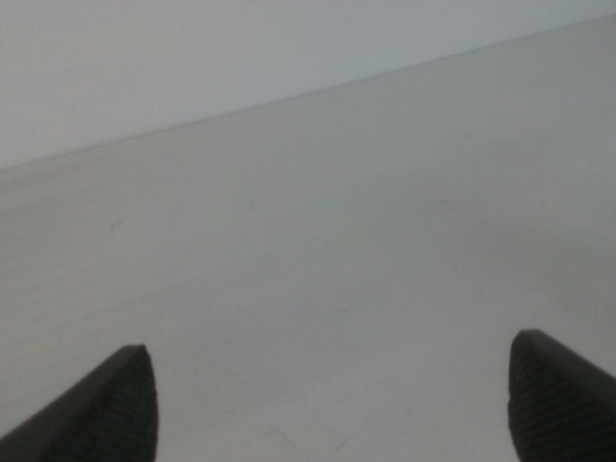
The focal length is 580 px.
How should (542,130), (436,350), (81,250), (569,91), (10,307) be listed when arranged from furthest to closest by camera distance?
(569,91) → (542,130) → (81,250) → (10,307) → (436,350)

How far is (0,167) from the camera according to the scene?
55.0 centimetres

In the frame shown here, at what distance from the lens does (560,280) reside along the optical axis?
428mm

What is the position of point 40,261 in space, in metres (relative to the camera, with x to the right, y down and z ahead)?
(-0.211, 0.024, 0.466)

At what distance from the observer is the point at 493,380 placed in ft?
1.201

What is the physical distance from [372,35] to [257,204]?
0.796 feet

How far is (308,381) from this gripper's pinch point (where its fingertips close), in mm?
259

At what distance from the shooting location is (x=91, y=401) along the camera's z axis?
0.092 metres

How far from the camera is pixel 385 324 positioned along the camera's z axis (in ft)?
1.323

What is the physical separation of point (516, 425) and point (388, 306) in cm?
30.0

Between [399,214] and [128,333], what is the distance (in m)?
0.233

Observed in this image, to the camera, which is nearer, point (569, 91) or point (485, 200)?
point (485, 200)

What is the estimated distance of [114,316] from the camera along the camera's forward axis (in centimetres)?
41.8

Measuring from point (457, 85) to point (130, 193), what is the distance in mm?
371

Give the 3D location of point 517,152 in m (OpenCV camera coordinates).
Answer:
(0.199, -0.075, 0.549)

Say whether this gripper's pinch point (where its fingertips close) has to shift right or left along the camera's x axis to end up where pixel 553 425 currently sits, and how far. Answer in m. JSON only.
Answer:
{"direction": "right", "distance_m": 0.036}

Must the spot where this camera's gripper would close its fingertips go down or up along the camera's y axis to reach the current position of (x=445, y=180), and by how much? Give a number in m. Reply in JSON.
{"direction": "up", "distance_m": 0.077}

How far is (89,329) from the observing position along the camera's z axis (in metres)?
0.411

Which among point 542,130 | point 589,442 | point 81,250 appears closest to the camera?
point 589,442

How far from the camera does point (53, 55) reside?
0.502 m

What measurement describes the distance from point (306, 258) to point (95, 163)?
0.803 feet

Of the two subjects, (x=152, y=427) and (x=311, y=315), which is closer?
(x=152, y=427)

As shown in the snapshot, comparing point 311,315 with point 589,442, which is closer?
point 589,442

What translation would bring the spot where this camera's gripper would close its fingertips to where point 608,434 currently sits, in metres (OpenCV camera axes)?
(0.037, -0.002, -0.036)

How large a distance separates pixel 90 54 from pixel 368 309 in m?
0.330

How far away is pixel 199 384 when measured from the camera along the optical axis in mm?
372

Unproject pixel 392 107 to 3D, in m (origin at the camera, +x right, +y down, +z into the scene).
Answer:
(0.090, -0.133, 0.620)
